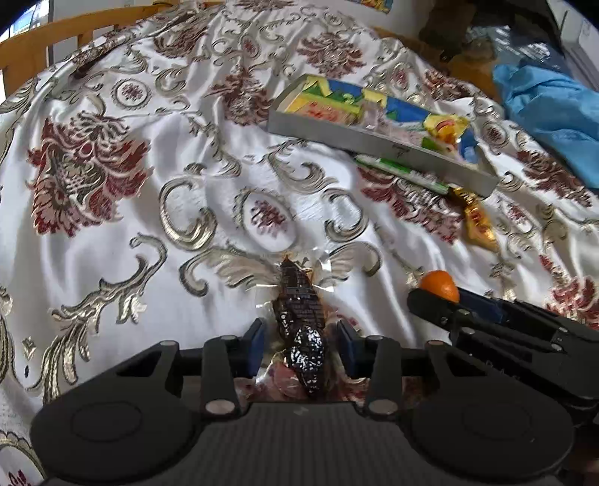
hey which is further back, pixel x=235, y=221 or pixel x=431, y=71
I think pixel x=431, y=71.
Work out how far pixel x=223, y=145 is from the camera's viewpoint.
Estimated at 11.7 inches.
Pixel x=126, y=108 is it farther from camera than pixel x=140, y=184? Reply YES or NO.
YES.
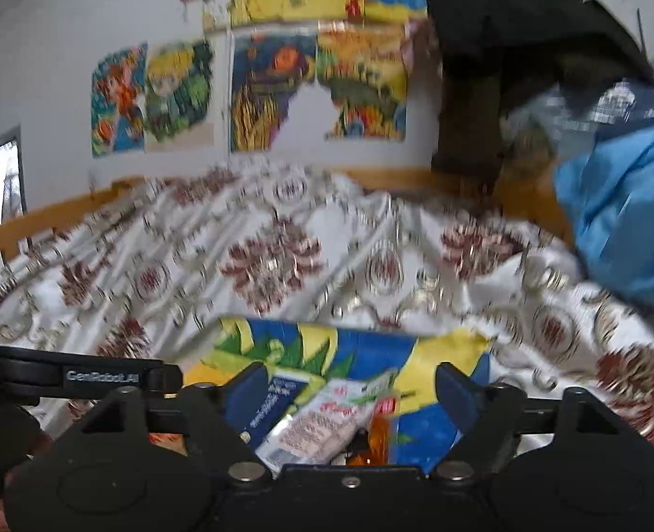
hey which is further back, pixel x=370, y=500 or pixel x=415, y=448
I think pixel x=415, y=448.
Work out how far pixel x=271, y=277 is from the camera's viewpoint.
Estimated at 21.7 inches.
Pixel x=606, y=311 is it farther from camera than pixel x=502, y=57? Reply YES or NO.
NO.
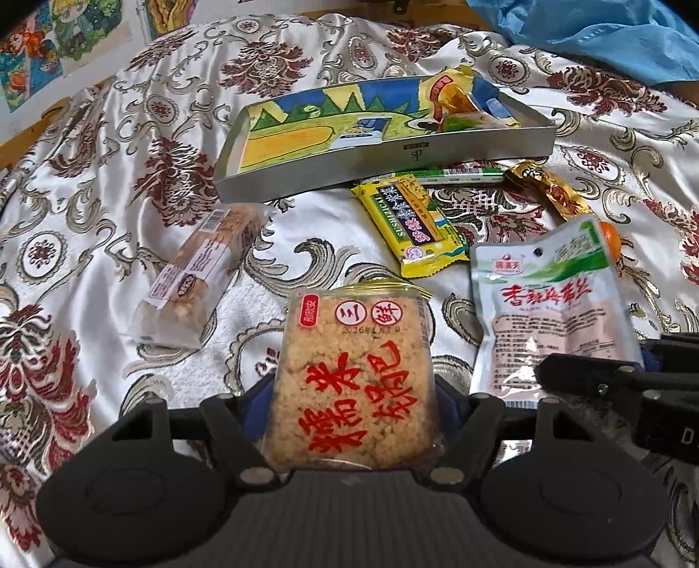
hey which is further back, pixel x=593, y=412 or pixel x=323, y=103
I think pixel x=323, y=103.
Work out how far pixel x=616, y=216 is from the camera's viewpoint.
Estimated at 8.8 inches.
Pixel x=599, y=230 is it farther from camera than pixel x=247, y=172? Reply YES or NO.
NO.
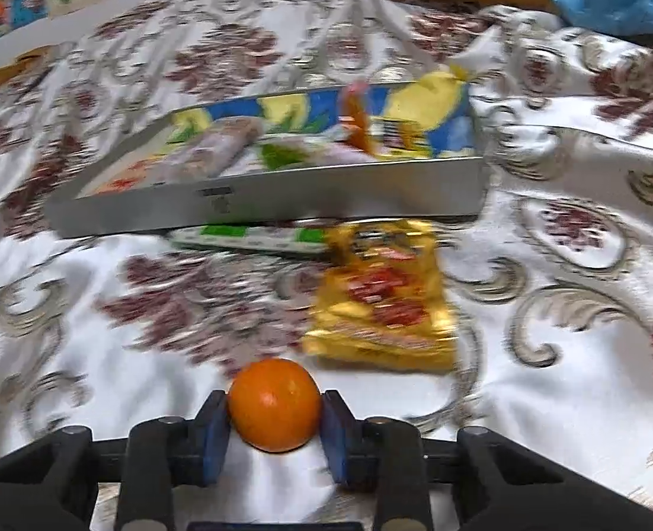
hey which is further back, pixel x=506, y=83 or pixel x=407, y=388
I think pixel x=506, y=83.
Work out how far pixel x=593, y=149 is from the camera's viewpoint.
Estimated at 9.1 inches.
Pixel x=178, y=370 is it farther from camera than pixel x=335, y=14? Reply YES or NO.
NO.
